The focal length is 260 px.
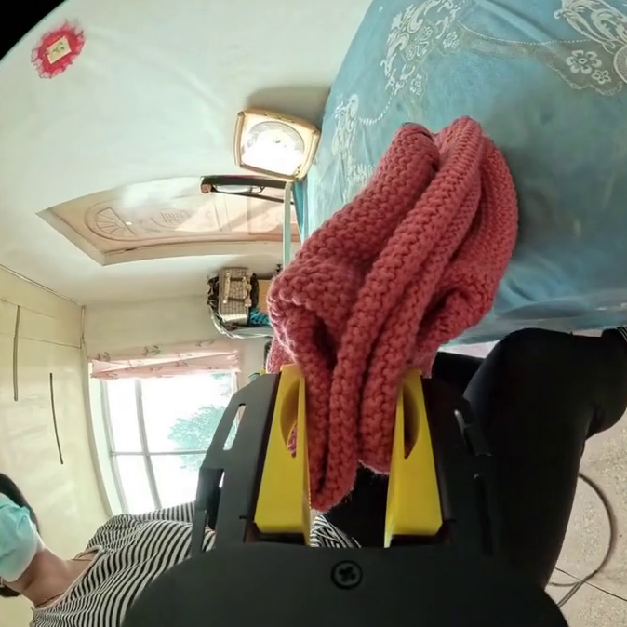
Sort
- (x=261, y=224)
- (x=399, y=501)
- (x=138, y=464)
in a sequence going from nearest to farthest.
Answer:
(x=399, y=501)
(x=261, y=224)
(x=138, y=464)

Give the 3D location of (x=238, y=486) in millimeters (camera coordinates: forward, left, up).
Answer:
(61, 23, -47)

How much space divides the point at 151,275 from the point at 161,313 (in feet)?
2.293

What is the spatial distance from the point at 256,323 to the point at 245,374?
80.9cm

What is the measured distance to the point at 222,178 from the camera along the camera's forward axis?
140.5cm

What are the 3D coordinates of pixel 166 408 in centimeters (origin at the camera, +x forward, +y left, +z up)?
(304.2, 200.7, -115.0)

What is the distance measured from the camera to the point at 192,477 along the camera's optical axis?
2.952 meters

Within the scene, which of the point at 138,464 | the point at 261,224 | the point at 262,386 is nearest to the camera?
the point at 262,386

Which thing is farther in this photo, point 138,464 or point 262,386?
point 138,464

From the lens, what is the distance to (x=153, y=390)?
304.3cm

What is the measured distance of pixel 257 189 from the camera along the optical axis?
1512 mm

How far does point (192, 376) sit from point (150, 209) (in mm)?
2163

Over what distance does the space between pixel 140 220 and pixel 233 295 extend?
1.087 meters

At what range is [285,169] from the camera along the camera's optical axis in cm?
126.1

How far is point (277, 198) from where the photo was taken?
163.5 cm

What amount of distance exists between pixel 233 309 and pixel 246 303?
5.63 inches

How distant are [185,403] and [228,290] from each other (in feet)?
5.623

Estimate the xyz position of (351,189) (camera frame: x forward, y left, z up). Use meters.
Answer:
(0.680, -0.092, 0.341)

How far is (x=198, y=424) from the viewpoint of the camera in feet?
10.138

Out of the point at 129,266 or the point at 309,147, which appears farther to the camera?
the point at 129,266

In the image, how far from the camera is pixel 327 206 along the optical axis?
90.0 centimetres

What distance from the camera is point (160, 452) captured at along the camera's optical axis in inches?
115.58

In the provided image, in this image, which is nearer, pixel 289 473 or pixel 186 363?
pixel 289 473
